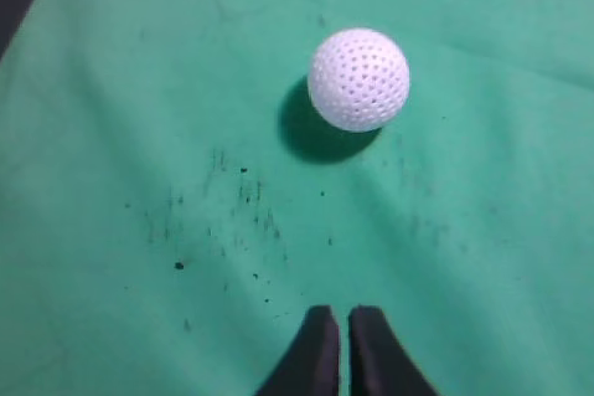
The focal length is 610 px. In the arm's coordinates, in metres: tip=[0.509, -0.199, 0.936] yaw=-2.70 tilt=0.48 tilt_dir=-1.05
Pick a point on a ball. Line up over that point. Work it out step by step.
Ball: at (357, 78)
Where the gripper would land: (347, 250)
Error right in the picture ≈ 0.005 m
Error up in the picture ≈ 0.069 m
Picture right, in the arm's axes = (cos(yaw), sin(yaw)) = (cos(-2.70), sin(-2.70)) = (-0.904, -0.427)
Picture up, in the arm's axes = (-sin(yaw), cos(yaw)) = (0.427, -0.904)
Move = error right * picture right + error up * picture up = 0.005 * (-0.904, -0.427) + 0.069 * (0.427, -0.904) = (0.025, -0.065) m
New position = tip + move = (0.509, -0.199) + (0.025, -0.065) = (0.534, -0.264) m
Length of the move = sqrt(0.025^2 + (-0.065)^2) = 0.070 m
Already lined up (within 0.02 m)? 0.070 >= 0.02, so no
